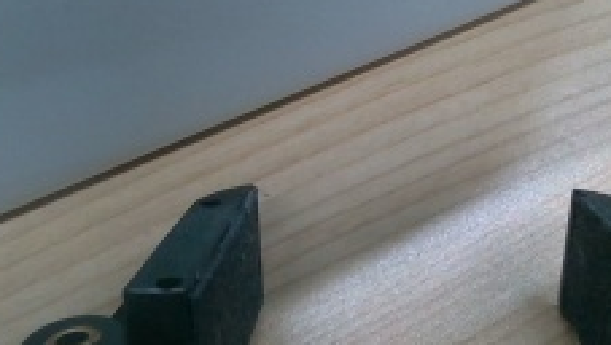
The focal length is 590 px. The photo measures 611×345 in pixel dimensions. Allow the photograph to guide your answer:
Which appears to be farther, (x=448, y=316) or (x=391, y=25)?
(x=391, y=25)

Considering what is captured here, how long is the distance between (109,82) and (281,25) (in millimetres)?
32

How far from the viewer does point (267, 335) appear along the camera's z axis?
10.4 centimetres

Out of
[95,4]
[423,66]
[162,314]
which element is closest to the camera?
[162,314]

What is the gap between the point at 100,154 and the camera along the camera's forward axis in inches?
4.54

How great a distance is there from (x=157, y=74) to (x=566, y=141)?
0.278 ft

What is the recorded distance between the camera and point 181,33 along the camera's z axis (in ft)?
0.33

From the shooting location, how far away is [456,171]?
0.395ft

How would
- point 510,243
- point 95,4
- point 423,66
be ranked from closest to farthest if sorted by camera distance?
1. point 95,4
2. point 510,243
3. point 423,66

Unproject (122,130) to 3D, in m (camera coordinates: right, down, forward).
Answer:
(-0.034, -0.008, 0.113)

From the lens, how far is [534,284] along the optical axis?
106 mm

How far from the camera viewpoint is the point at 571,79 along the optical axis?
0.13 m

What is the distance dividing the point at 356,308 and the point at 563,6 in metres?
0.10

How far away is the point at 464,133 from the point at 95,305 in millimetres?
81

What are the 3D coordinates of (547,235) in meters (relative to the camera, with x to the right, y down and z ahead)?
(0.048, 0.012, 0.111)

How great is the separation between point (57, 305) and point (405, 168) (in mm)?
71

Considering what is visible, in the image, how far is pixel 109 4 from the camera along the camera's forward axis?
3.50 inches

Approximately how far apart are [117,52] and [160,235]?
0.04 meters

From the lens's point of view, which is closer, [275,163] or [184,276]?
[184,276]

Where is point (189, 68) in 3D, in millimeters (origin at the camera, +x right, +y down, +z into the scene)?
(-20, -18, 108)

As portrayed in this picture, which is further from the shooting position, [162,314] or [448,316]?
[448,316]

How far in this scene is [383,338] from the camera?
102 mm

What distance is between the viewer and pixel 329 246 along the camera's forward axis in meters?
0.11
